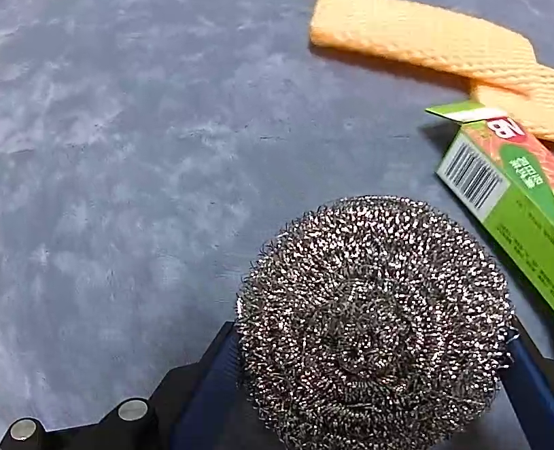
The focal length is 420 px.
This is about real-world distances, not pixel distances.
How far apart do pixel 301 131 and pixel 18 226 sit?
0.146 m

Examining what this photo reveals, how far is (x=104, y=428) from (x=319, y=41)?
215mm

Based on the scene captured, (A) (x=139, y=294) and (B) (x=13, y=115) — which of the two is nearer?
(A) (x=139, y=294)

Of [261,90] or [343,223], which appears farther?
[261,90]

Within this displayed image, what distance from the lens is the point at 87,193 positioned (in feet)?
0.595

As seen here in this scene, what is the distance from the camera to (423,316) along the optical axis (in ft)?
0.326

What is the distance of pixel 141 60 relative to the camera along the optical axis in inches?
8.88

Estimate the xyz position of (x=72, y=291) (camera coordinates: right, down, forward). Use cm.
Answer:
(-8.6, 2.7, 15.9)

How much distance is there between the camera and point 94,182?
0.184 meters

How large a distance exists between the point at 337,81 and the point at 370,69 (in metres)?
0.023

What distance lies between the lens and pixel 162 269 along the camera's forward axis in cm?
16.4

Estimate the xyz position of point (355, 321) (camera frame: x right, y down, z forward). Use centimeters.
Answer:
(1.9, 2.4, 10.1)

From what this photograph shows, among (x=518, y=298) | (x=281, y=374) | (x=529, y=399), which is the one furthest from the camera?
(x=518, y=298)

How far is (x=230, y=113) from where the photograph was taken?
0.204 m

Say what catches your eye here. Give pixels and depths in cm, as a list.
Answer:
- blue tablecloth (94, 111): 20.6 cm
- steel wool scourer (373, 315): 10.1 cm

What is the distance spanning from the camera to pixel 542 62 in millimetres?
239

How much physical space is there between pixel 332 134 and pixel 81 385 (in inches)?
6.19

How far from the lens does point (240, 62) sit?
0.732ft
